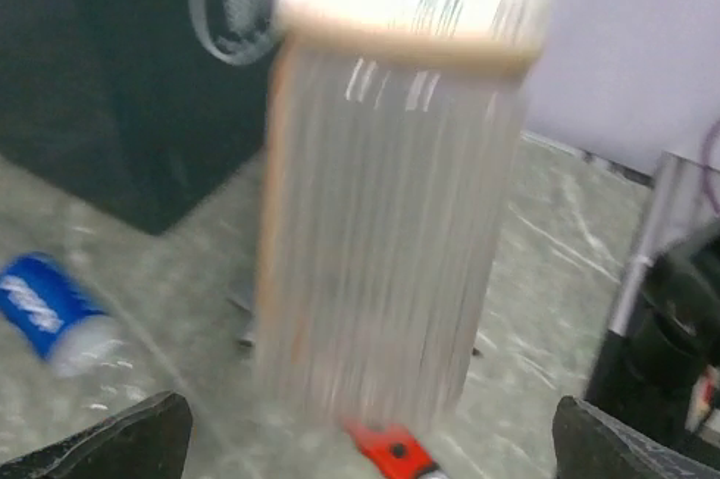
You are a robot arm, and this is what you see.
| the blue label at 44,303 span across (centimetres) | 5 |
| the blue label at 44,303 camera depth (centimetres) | 44 |
